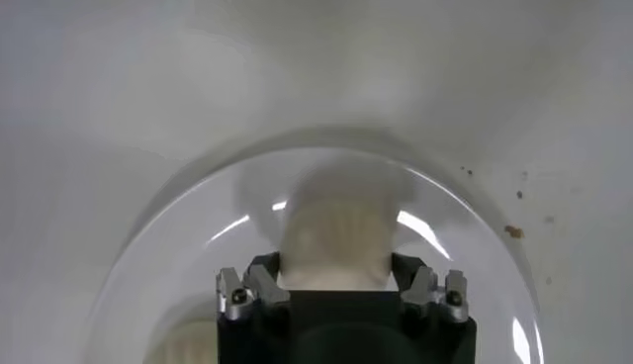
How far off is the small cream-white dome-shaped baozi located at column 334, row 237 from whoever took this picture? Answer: 9.1 inches
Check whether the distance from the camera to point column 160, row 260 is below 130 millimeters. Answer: No
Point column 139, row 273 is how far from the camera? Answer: 8.7 inches
